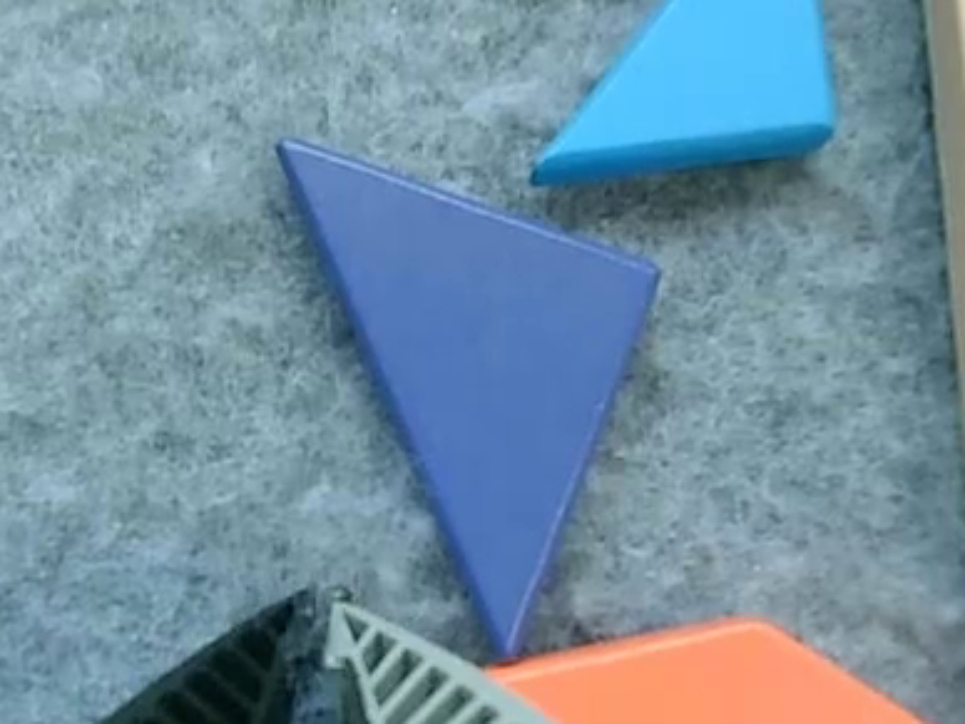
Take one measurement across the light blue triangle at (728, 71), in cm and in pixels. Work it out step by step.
Actual size ≈ 2.4 cm
Endpoints: (655, 13), (819, 143)
Apparent size = √((819 - 655)² + (143 - 13)²) = 209 px
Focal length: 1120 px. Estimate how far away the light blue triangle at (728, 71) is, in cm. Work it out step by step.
Depth = focal length × actual size / apparent size = 1120 × 2.4 / 209 = 12.9 cm
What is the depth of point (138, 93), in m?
0.142
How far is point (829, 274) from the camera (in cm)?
13.3
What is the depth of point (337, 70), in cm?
14.0
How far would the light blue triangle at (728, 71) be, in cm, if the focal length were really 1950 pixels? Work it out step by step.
Depth = focal length × actual size / apparent size = 1950 × 2.4 / 209 = 22.4 cm
